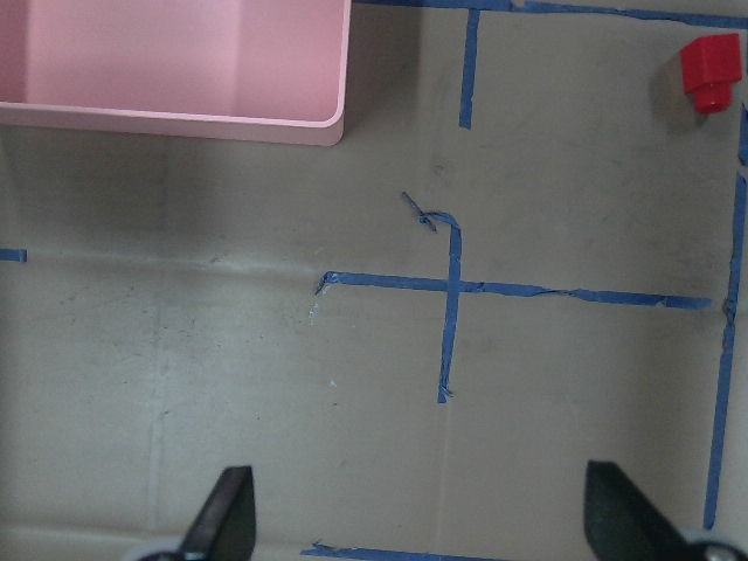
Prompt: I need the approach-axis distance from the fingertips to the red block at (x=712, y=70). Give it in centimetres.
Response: Close to 29.2 centimetres.

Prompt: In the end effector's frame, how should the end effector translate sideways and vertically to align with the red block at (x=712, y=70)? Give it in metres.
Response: You'd move 0.254 metres right and 0.193 metres up.

